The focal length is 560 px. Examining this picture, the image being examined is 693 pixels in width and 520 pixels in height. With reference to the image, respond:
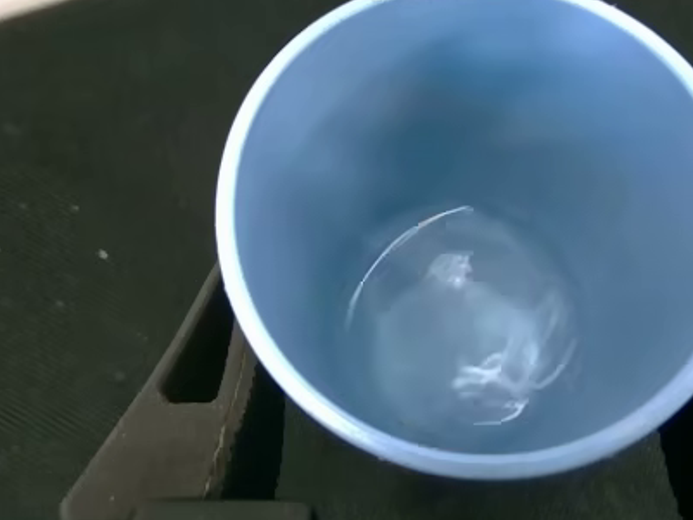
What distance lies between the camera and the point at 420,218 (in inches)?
5.26

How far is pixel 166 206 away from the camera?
0.205 m

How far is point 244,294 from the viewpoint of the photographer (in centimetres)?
7.5

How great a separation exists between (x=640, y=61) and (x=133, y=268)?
169 millimetres

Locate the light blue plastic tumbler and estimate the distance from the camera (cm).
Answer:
(489,225), 12.9 cm

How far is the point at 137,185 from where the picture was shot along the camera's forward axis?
208 millimetres

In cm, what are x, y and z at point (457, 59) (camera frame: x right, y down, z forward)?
(2.0, -3.6, 9.7)

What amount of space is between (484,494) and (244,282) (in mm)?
129

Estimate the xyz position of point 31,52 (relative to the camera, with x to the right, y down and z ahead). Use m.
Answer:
(-0.121, -0.080, 0.229)

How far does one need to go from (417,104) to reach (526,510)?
0.426 feet

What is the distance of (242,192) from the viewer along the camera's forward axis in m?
0.082

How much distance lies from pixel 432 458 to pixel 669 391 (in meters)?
0.031

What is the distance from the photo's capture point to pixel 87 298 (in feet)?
0.647

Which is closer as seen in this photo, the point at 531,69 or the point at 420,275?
the point at 531,69

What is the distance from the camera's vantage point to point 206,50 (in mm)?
223

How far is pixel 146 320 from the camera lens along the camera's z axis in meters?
0.193

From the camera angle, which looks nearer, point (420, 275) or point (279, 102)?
point (279, 102)

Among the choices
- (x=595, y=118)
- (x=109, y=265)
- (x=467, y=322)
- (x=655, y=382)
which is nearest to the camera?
(x=655, y=382)
